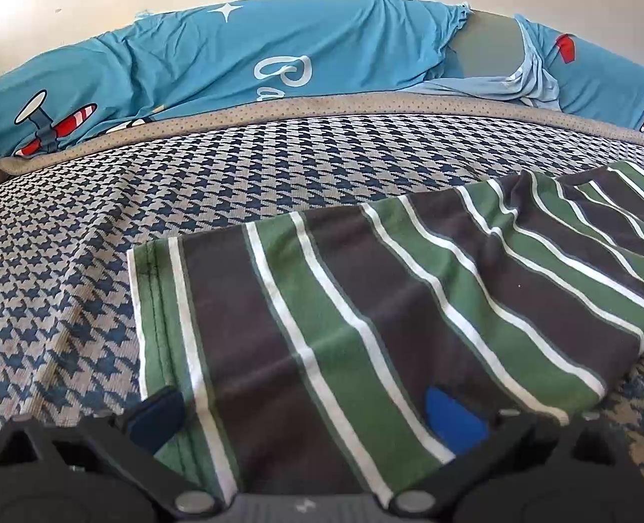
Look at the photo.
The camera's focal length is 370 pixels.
**Point to the striped shirt.**
<346, 310>

**please estimate depth for the bed located at <46, 259>
Spell it out.**
Twenty-five centimetres

